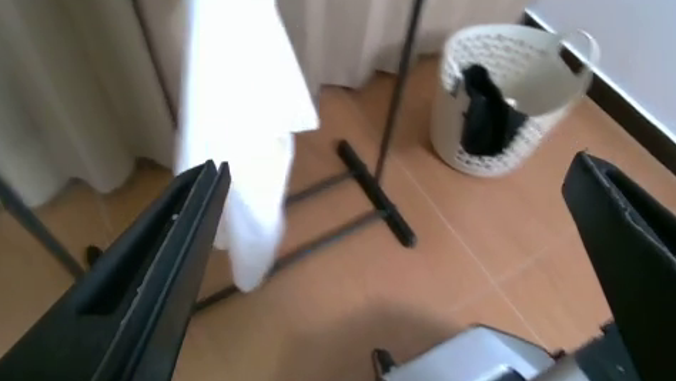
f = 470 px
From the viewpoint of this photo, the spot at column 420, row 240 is 131 centimetres away.
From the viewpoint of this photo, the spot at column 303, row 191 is 135 centimetres away.
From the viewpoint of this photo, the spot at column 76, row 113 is 109 centimetres away.
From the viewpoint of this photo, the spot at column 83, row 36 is 100 centimetres away.
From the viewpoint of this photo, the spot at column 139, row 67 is 104 centimetres away.
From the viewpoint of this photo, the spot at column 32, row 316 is 113 centimetres away.
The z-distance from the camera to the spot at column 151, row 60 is 106 centimetres.
